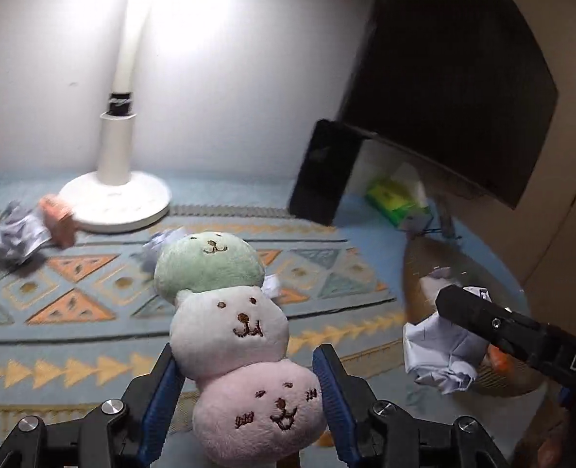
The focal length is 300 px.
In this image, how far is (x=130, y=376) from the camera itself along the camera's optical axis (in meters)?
0.174

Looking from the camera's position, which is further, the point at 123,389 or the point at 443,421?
the point at 443,421

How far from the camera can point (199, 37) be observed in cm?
35.7

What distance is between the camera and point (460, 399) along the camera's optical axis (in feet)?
0.834

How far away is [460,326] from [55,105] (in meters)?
0.515

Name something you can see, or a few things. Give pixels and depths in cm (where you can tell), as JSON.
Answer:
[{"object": "green tissue pack", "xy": [394, 199], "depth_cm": 60.7}, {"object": "orange block", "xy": [59, 221], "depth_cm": 23.2}, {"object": "plush dango toy", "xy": [236, 333], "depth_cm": 10.0}, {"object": "round brownish bin", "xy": [415, 265]}, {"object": "mat", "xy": [8, 367], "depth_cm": 12.9}, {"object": "lit white desk lamp", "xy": [117, 192], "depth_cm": 34.2}]

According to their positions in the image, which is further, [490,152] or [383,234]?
[490,152]

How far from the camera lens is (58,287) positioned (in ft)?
0.687

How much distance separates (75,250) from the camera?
254 millimetres

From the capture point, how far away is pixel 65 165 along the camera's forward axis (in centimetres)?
36.0

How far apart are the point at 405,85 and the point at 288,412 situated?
0.500m

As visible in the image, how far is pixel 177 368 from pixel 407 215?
572 mm

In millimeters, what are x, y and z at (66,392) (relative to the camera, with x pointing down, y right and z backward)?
(105, -150, -141)

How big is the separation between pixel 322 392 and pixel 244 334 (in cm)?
3.6

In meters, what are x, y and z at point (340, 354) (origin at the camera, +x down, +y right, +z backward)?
(0.111, 0.052, -0.263)

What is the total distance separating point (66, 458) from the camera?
4.6 centimetres

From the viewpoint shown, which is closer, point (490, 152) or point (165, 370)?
point (165, 370)

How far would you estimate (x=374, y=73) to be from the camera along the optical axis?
1.295ft
